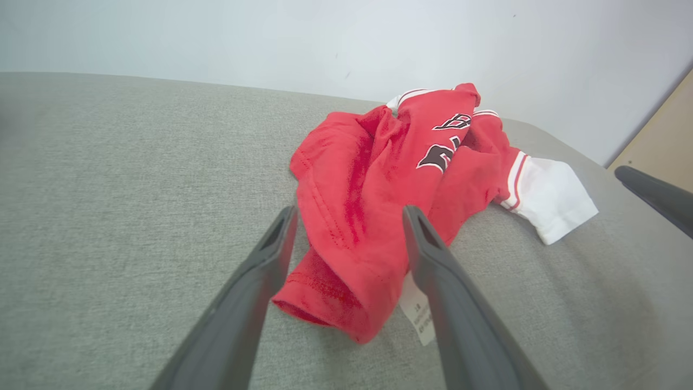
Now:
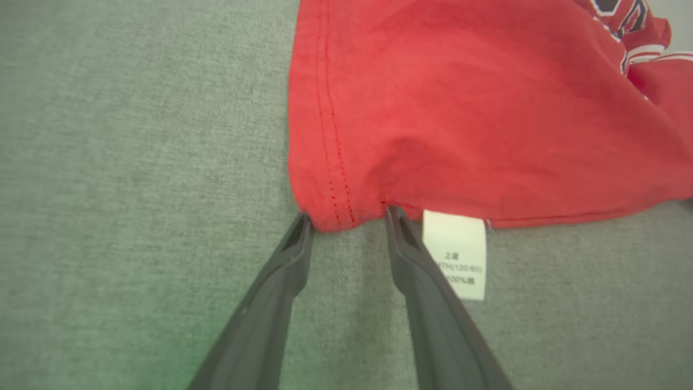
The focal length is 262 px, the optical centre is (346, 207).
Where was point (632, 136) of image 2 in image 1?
[457, 218]
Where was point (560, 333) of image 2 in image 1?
out of view
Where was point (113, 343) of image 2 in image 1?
out of view
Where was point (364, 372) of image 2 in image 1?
out of view
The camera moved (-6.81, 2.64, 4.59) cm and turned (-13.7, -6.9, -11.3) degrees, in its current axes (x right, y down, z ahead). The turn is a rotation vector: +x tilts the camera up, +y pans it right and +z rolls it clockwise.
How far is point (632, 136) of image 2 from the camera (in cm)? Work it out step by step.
In image 1: (457, 218)
Lens distortion: too large to triangulate
Depth ≈ 16.3 cm
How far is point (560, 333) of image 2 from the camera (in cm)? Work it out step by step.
In image 1: out of view, so can't triangulate
Depth ≈ 11.2 cm
